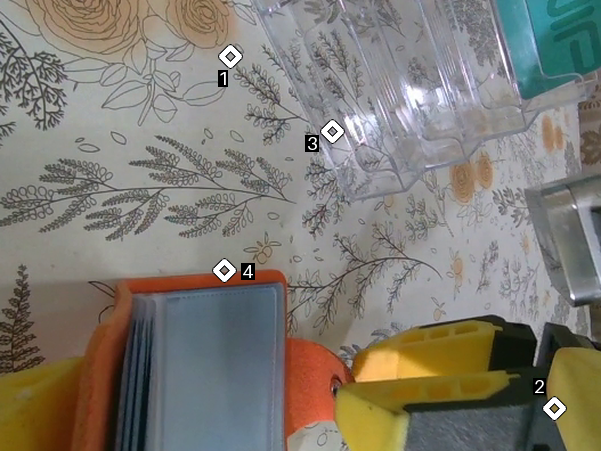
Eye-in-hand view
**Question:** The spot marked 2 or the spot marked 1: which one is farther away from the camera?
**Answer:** The spot marked 1

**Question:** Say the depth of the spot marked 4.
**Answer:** 174 mm

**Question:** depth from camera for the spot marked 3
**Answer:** 219 mm

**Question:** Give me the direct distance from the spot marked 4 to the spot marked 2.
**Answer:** 119 mm

